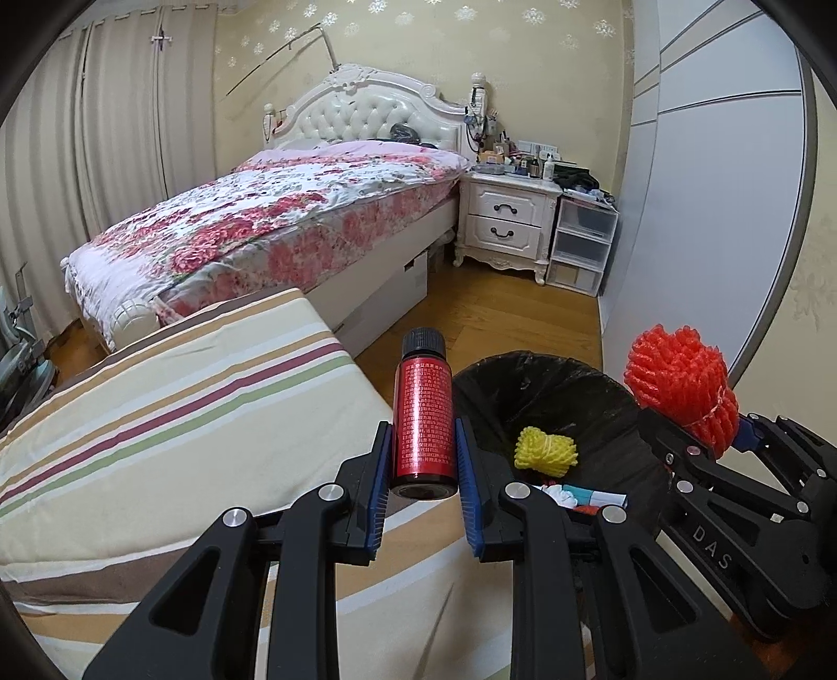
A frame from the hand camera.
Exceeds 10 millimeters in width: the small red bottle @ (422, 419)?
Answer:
Yes
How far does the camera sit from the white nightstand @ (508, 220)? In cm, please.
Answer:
Roughly 155.8 centimeters.
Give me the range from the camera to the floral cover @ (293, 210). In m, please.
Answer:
I'd say 0.708 meters.
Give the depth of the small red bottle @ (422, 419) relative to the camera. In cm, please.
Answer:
11.0 centimeters.
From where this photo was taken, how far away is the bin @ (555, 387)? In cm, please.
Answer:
Depth: 38.1 centimeters.
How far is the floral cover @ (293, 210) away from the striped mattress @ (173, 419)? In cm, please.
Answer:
I'd say 66.6 centimeters.
